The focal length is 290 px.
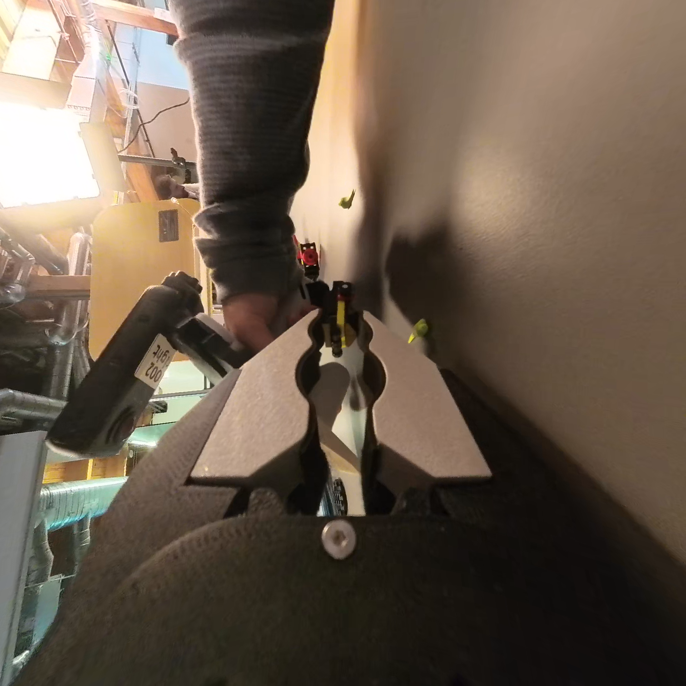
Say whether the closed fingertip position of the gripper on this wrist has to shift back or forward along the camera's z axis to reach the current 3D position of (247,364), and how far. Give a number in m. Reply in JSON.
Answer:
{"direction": "back", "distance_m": 0.055}

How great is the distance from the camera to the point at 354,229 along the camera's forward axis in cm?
20.1

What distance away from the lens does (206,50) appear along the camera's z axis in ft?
0.494

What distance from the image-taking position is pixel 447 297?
0.110m

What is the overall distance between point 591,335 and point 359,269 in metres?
0.147

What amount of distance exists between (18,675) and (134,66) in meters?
7.593

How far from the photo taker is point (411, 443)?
2.80 inches

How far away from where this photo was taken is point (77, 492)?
3260 millimetres

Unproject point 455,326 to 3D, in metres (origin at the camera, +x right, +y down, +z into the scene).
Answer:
(0.042, -0.006, 0.106)

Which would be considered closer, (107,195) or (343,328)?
(343,328)

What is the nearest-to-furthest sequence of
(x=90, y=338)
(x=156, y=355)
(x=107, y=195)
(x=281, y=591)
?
1. (x=281, y=591)
2. (x=156, y=355)
3. (x=90, y=338)
4. (x=107, y=195)

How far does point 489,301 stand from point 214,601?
0.315 ft

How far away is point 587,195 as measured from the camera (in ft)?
0.208

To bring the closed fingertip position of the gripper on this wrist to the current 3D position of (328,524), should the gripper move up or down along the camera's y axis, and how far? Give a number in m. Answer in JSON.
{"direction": "down", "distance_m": 0.048}

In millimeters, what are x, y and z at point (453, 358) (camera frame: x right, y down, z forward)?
(42, 6, 108)

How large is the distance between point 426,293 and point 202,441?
98 mm

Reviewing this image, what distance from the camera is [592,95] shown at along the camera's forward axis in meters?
0.061

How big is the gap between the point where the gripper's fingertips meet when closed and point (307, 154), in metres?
0.126

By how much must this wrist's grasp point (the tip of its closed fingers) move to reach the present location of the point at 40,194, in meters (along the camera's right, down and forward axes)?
(-0.778, -0.368, 0.589)

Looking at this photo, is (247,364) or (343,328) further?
(343,328)

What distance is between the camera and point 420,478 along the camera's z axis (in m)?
0.064

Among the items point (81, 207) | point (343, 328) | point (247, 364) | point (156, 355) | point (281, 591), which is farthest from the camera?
point (81, 207)

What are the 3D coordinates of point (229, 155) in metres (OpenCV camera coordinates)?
(-0.069, -0.115, 0.176)

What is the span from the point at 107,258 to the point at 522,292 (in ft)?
2.438

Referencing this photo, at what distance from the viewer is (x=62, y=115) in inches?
29.28

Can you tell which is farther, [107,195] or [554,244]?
[107,195]

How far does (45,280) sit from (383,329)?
375.8cm
